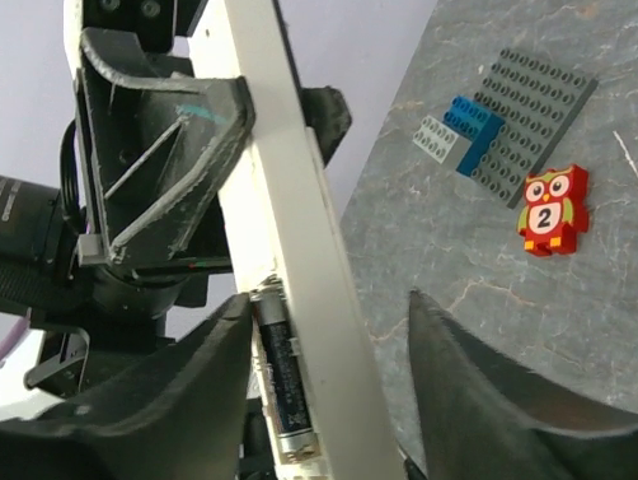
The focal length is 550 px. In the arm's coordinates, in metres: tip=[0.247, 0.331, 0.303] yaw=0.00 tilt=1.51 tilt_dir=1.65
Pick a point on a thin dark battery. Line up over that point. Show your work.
Thin dark battery: at (299, 439)
Going straight down, the gripper lands at: (330, 304)
Gap right in the picture ≈ -0.012 m
Gap up in the picture ≈ -0.033 m
Picture right, in the arm's axes = (cos(yaw), sin(yaw)) = (cos(0.00), sin(0.00)) = (1.000, 0.000)
Picture up, in the arm's axes = (-sin(yaw), cos(yaw)) = (0.000, 1.000)
Move = gap right * picture right + gap up * picture up = -0.012 * (1.000, 0.000) + (-0.033) * (0.000, 1.000) = (-0.012, -0.033) m
Target = tip + move = (0.247, 0.331) + (-0.012, -0.033) = (0.235, 0.298) m
Length of the move = sqrt((-0.012)^2 + (-0.033)^2) = 0.035 m
Already lined up (within 0.02 m)? 0.035 >= 0.02, so no
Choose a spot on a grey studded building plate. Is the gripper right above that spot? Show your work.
Grey studded building plate: at (534, 92)
Going straight down, the gripper lands at: (330, 304)
Gap right in the picture ≈ -0.065 m, ignoring height (the point only appears right of the landing spot because of the viewpoint)
Gap up in the picture ≈ 0.324 m
Picture right, in the arm's axes = (cos(yaw), sin(yaw)) = (cos(0.00), sin(0.00)) = (1.000, 0.000)
Picture up, in the arm's axes = (-sin(yaw), cos(yaw)) = (0.000, 1.000)
Move = gap right * picture right + gap up * picture up = -0.065 * (1.000, 0.000) + 0.324 * (0.000, 1.000) = (-0.065, 0.324) m
Target = tip + move = (0.247, 0.331) + (-0.065, 0.324) = (0.182, 0.655) m
Length of the move = sqrt((-0.065)^2 + 0.324^2) = 0.330 m
Lined up (within 0.02 m)? 0.330 >= 0.02, so no
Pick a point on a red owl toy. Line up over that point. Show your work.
Red owl toy: at (553, 219)
Going straight down, the gripper lands at: (330, 304)
Gap right in the picture ≈ -0.078 m, ignoring height (the point only appears right of the landing spot because of the viewpoint)
Gap up in the picture ≈ 0.185 m
Picture right, in the arm's axes = (cos(yaw), sin(yaw)) = (cos(0.00), sin(0.00)) = (1.000, 0.000)
Picture up, in the arm's axes = (-sin(yaw), cos(yaw)) = (0.000, 1.000)
Move = gap right * picture right + gap up * picture up = -0.078 * (1.000, 0.000) + 0.185 * (0.000, 1.000) = (-0.078, 0.185) m
Target = tip + move = (0.247, 0.331) + (-0.078, 0.185) = (0.169, 0.516) m
Length of the move = sqrt((-0.078)^2 + 0.185^2) = 0.201 m
Already lined up (within 0.02 m)? 0.201 >= 0.02, so no
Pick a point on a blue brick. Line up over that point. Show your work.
Blue brick: at (470, 119)
Going straight down, the gripper lands at: (330, 304)
Gap right in the picture ≈ -0.125 m, ignoring height (the point only appears right of the landing spot because of the viewpoint)
Gap up in the picture ≈ 0.328 m
Picture right, in the arm's axes = (cos(yaw), sin(yaw)) = (cos(0.00), sin(0.00)) = (1.000, 0.000)
Picture up, in the arm's axes = (-sin(yaw), cos(yaw)) = (0.000, 1.000)
Move = gap right * picture right + gap up * picture up = -0.125 * (1.000, 0.000) + 0.328 * (0.000, 1.000) = (-0.125, 0.328) m
Target = tip + move = (0.247, 0.331) + (-0.125, 0.328) = (0.122, 0.659) m
Length of the move = sqrt((-0.125)^2 + 0.328^2) = 0.351 m
Already lined up (within 0.02 m)? 0.351 >= 0.02, so no
